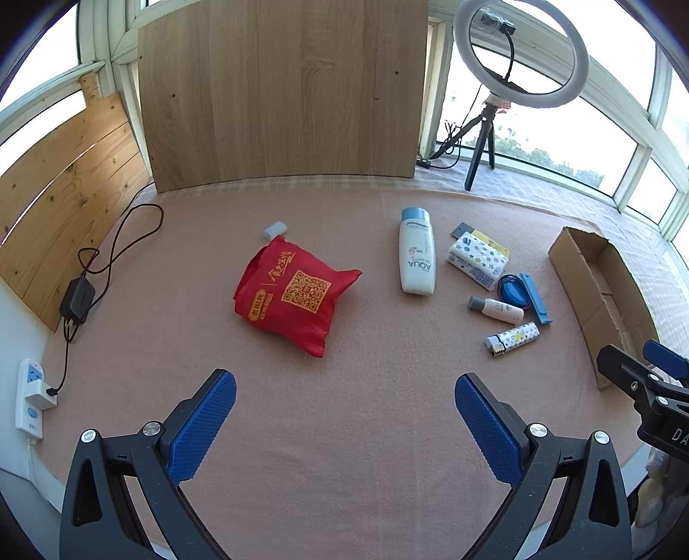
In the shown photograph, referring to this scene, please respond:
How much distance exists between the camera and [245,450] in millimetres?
193

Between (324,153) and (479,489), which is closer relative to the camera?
(479,489)

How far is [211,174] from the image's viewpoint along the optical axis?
17.33 inches

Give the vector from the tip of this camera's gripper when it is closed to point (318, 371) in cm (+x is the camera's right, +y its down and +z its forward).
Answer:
(-2.6, 4.0, 11.3)

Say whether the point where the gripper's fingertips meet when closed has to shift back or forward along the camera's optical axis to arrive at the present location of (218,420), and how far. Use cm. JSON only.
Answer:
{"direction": "back", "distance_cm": 4.2}

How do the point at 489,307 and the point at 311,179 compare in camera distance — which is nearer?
the point at 489,307

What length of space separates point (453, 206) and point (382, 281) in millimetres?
225

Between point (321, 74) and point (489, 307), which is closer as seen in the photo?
point (489, 307)

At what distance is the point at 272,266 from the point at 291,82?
338mm

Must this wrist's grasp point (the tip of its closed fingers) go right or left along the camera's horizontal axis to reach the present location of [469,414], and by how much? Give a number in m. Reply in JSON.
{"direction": "right", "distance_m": 0.050}

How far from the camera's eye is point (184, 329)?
262 mm

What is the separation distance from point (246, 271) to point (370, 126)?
33.3 centimetres

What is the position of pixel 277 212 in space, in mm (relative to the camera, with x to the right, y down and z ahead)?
(-106, -125, 388)

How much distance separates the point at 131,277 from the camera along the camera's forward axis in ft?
1.00

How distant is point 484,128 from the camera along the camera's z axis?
0.40m

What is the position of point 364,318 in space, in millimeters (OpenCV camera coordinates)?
(19, 26, 281)

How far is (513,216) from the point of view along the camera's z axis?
0.42 metres

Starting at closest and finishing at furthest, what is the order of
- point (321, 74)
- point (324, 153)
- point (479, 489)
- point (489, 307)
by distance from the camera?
point (479, 489) < point (489, 307) < point (321, 74) < point (324, 153)

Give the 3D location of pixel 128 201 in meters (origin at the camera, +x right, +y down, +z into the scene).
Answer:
(-0.495, -0.208, 0.423)

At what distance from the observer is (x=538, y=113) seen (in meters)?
0.45

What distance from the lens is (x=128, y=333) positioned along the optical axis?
0.825 feet

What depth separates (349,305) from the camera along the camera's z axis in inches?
11.40

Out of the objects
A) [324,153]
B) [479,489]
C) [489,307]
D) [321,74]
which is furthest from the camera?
[324,153]

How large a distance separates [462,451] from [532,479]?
0.19 m

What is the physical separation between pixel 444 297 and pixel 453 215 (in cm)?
18.1

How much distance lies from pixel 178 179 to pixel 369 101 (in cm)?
40.8

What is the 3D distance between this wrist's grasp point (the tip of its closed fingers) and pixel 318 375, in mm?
121
